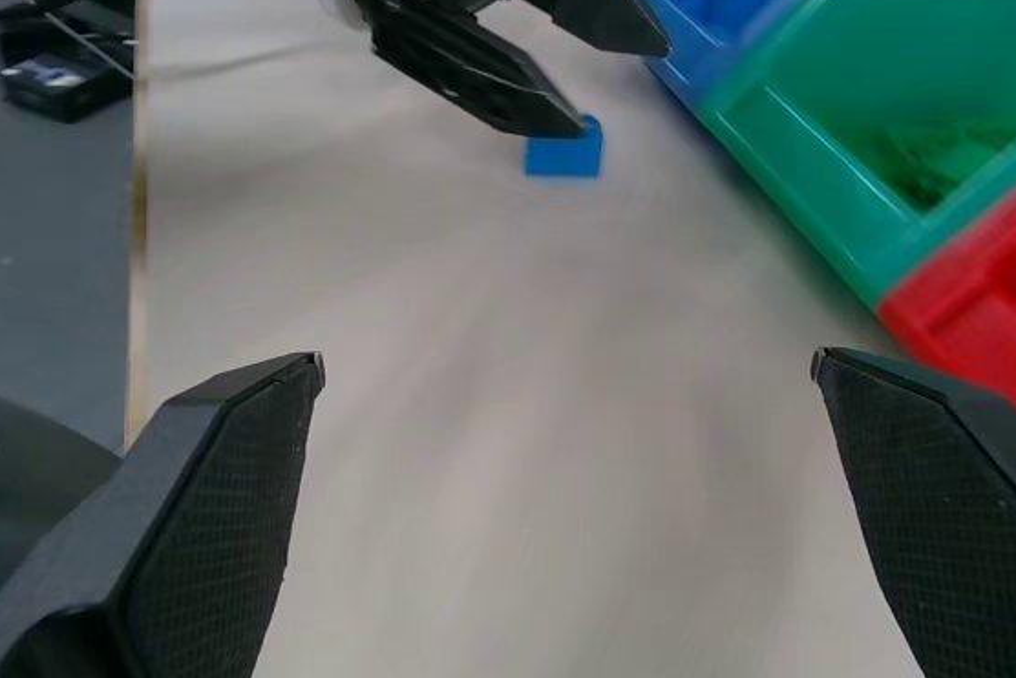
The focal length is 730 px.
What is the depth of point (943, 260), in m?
0.198
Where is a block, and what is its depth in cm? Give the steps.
Pixel: (563, 154)
Edges: (525, 146), (605, 146)
Span in the image = 605 - 525 = 80 px
Real span ≈ 3.2 cm
Distance = focal length · real span / span in the image = 730 · 3.2 / 80 = 29.2 cm
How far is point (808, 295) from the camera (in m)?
0.248
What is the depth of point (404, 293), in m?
0.237
